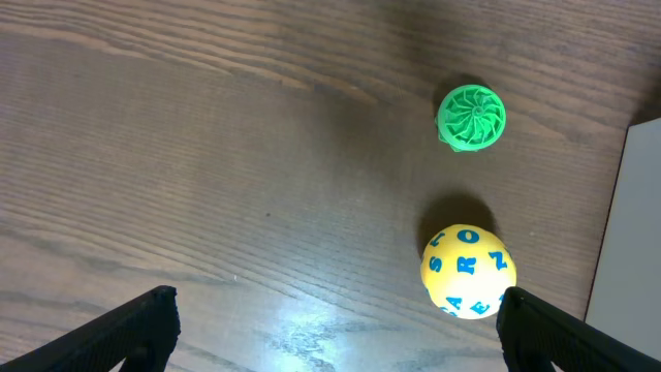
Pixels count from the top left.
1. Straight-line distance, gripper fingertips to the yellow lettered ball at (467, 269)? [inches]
6.0 inches.
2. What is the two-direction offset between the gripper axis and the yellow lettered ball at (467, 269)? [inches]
Right: 3.5 inches and down: 2.8 inches.
